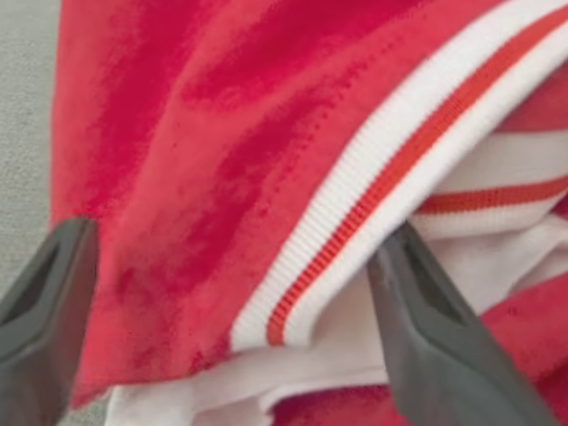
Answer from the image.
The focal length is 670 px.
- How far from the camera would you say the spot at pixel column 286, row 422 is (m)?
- Around 0.141 metres.
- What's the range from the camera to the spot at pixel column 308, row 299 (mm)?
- Maybe 106 millimetres.
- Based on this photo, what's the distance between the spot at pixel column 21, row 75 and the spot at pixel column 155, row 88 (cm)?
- They're about 24.2 centimetres apart.
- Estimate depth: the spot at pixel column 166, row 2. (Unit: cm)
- About 13.0 centimetres.
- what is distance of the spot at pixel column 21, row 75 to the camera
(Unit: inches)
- I'd estimate 13.6 inches.
